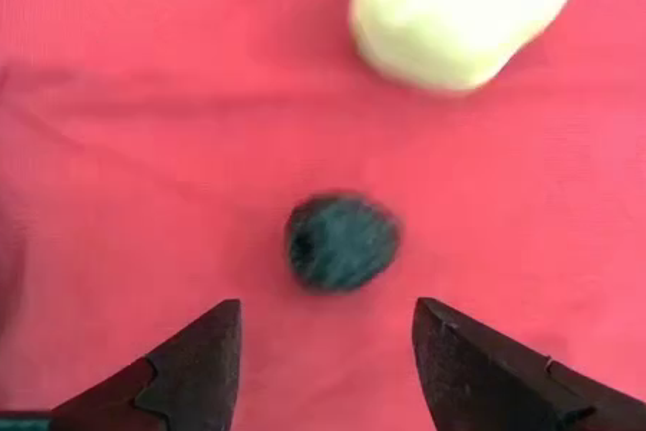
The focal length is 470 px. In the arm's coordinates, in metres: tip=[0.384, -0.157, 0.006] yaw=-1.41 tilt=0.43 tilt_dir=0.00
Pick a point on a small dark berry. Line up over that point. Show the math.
Small dark berry: at (343, 230)
Spot straight below the gripper: (308, 315)
Gap right in the image ≈ 0.006 m
Gap up in the image ≈ 0.020 m
Image right, in the arm's axes = (cos(yaw), sin(yaw)) = (cos(-1.41), sin(-1.41)) = (0.160, -0.987)
Image up, in the arm's axes = (-sin(yaw), cos(yaw)) = (0.987, 0.160)
Move = gap right · image right + gap up · image up = 0.006 · (0.160, -0.987) + 0.020 · (0.987, 0.160) = (0.021, -0.003) m
Target = tip + move = (0.384, -0.157) + (0.021, -0.003) = (0.405, -0.160) m
Distance to move = √(0.021² + (-0.003)²) = 0.021 m
Lined up already (within 0.02 m)? 0.021 ≥ 0.02, so no
